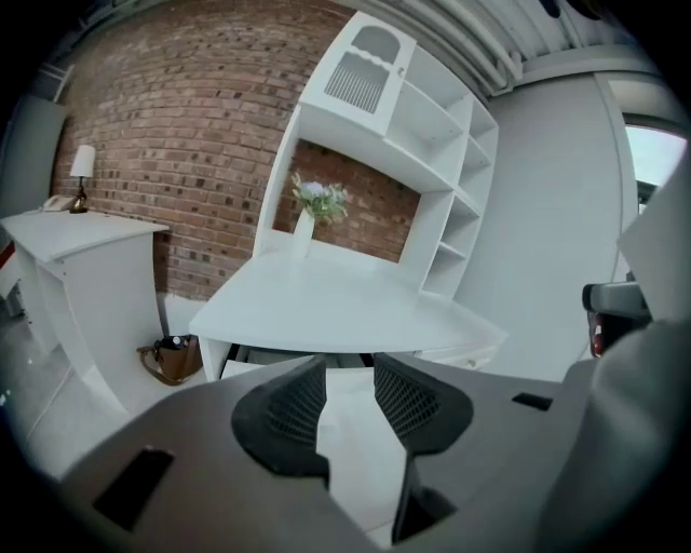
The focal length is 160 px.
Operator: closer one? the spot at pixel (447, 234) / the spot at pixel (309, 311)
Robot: spot at pixel (309, 311)
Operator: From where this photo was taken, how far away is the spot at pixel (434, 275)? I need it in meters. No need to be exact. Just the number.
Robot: 0.99
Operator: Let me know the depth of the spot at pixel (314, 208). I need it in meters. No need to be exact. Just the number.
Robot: 0.59
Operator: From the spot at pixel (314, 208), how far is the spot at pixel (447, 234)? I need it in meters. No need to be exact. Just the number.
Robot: 0.85
